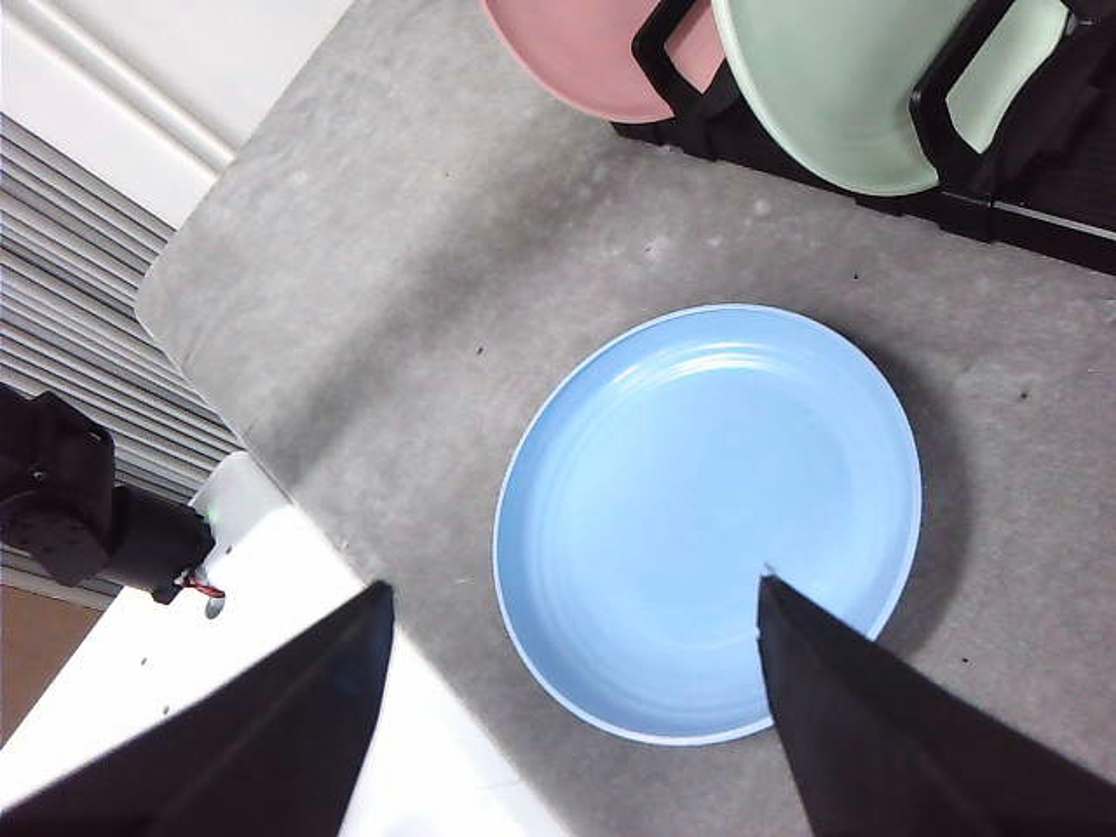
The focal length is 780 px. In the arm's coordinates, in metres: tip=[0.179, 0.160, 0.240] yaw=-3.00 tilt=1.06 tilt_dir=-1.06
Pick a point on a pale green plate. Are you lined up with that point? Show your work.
Pale green plate: at (827, 70)
Going straight down, the gripper lands at: (908, 793)
Offset right in the image ≈ 0.046 m (measured in the arm's xy plane; from this camera angle, the point appears left of the landing spot)
Offset up in the image ≈ 0.253 m
Image right, in the arm's axes = (cos(yaw), sin(yaw)) = (cos(-3.00), sin(-3.00)) = (-0.990, -0.141)
Image up, in the arm's axes = (-sin(yaw), cos(yaw)) = (0.141, -0.990)
Move = offset right * image right + offset up * image up = 0.046 * (-0.990, -0.141) + 0.253 * (0.141, -0.990) = (-0.010, -0.257) m
Target = tip + move = (0.179, 0.160) + (-0.010, -0.257) = (0.169, -0.097) m
Length of the move = sqrt((-0.010)^2 + (-0.257)^2) = 0.257 m
Lined up (within 0.02 m)? 0.257 >= 0.02, so no
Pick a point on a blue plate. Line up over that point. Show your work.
Blue plate: at (729, 443)
Going straight down, the gripper lands at: (908, 793)
Offset right in the image ≈ -0.043 m
Offset up in the image ≈ 0.149 m
Image right, in the arm's axes = (cos(yaw), sin(yaw)) = (cos(-3.00), sin(-3.00)) = (-0.990, -0.141)
Image up, in the arm's axes = (-sin(yaw), cos(yaw)) = (0.141, -0.990)
Move = offset right * image right + offset up * image up = -0.043 * (-0.990, -0.141) + 0.149 * (0.141, -0.990) = (0.064, -0.141) m
Target = tip + move = (0.179, 0.160) + (0.064, -0.141) = (0.243, 0.019) m
Length of the move = sqrt(0.064^2 + (-0.141)^2) = 0.155 m
Already lined up (within 0.02 m)? 0.155 >= 0.02, so no
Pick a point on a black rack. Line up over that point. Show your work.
Black rack: at (1036, 192)
Going straight down, the gripper lands at: (908, 793)
Offset right in the image ≈ 0.105 m
Offset up in the image ≈ 0.221 m
Image right, in the arm's axes = (cos(yaw), sin(yaw)) = (cos(-3.00), sin(-3.00)) = (-0.990, -0.141)
Image up, in the arm's axes = (-sin(yaw), cos(yaw)) = (0.141, -0.990)
Move = offset right * image right + offset up * image up = 0.105 * (-0.990, -0.141) + 0.221 * (0.141, -0.990) = (-0.073, -0.234) m
Target = tip + move = (0.179, 0.160) + (-0.073, -0.234) = (0.106, -0.074) m
Length of the move = sqrt((-0.073)^2 + (-0.234)^2) = 0.245 m
Already lined up (within 0.02 m)? 0.245 >= 0.02, so no
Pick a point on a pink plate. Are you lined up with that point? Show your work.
Pink plate: at (571, 44)
Going straight down, the gripper lands at: (908, 793)
Offset right in the image ≈ -0.076 m
Offset up in the image ≈ 0.371 m
Image right, in the arm's axes = (cos(yaw), sin(yaw)) = (cos(-3.00), sin(-3.00)) = (-0.990, -0.141)
Image up, in the arm's axes = (-sin(yaw), cos(yaw)) = (0.141, -0.990)
Move = offset right * image right + offset up * image up = -0.076 * (-0.990, -0.141) + 0.371 * (0.141, -0.990) = (0.128, -0.357) m
Target = tip + move = (0.179, 0.160) + (0.128, -0.357) = (0.307, -0.197) m
Length of the move = sqrt(0.128^2 + (-0.357)^2) = 0.379 m
Lined up (within 0.02 m)? 0.379 >= 0.02, so no
